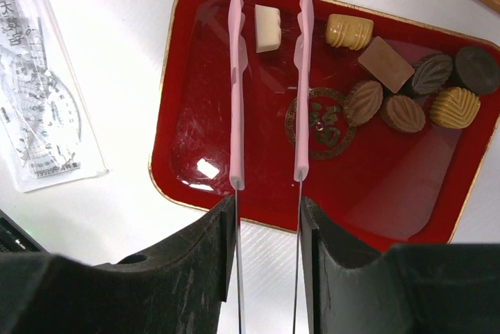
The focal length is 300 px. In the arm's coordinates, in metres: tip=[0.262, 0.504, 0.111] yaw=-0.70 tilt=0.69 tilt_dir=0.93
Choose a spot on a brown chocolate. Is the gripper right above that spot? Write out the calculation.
Brown chocolate: pixel (364, 100)
Spot straight below the gripper: (280, 167)
Gap right in the picture ~ 0.062 m
Gap up in the picture ~ 0.052 m
Picture right, in the arm's axes = (cos(yaw), sin(yaw)) = (cos(-0.70), sin(-0.70)) = (0.765, -0.644)
Picture up, in the arm's axes = (-sin(yaw), cos(yaw)) = (0.644, 0.765)
Move = gap right * picture right + gap up * picture up = 0.062 * (0.765, -0.644) + 0.052 * (0.644, 0.765) = (0.081, 0.000) m
Target = tip + move = (0.262, 0.504) + (0.081, 0.000) = (0.343, 0.504) m
Length of the move = sqrt(0.081**2 + 0.000**2) = 0.081 m
Lined up (within 0.02 m)? 0.081 >= 0.02, so no
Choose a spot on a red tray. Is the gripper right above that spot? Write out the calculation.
Red tray: pixel (390, 180)
Spot straight below the gripper: (280, 167)
Gap right in the picture ~ 0.089 m
Gap up in the picture ~ -0.010 m
Picture right, in the arm's axes = (cos(yaw), sin(yaw)) = (cos(-0.70), sin(-0.70)) = (0.765, -0.644)
Picture up, in the arm's axes = (-sin(yaw), cos(yaw)) = (0.644, 0.765)
Move = gap right * picture right + gap up * picture up = 0.089 * (0.765, -0.644) + (-0.010) * (0.644, 0.765) = (0.062, -0.065) m
Target = tip + move = (0.262, 0.504) + (0.062, -0.065) = (0.324, 0.439) m
Length of the move = sqrt(0.062**2 + (-0.065)**2) = 0.090 m
Lined up (within 0.02 m)? 0.090 >= 0.02, so no
